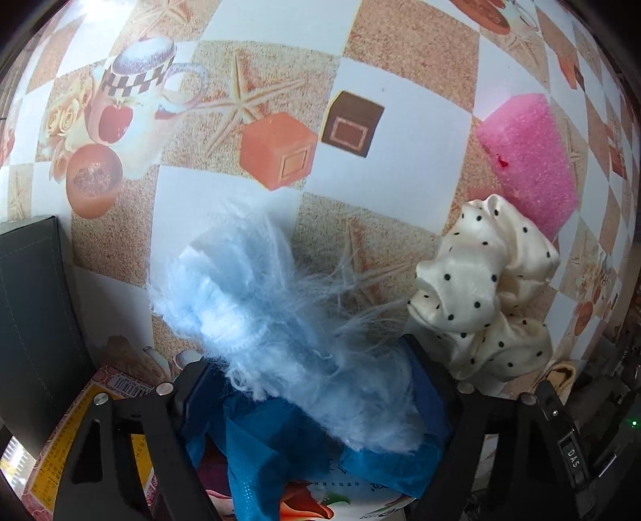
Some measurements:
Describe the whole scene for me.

A gripper with black jaws is over a table covered with a checkered cloth printed with cups, starfish and blocks. A clump of pale blue fluffy fibre lies in the middle, near a dotted scrunchie and a pink sponge. A dark box-like object is at the left edge, and bright blue material sits between the jaws at the bottom.

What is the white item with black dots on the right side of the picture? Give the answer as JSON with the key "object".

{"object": "scrunchie"}

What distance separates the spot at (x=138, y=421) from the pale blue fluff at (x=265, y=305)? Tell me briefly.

It comes to 6.2 centimetres.

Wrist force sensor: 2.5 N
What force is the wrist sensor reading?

2.5 N

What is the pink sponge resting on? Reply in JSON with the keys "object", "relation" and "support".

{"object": "pink sponge", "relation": "on", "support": "checkered tablecloth"}

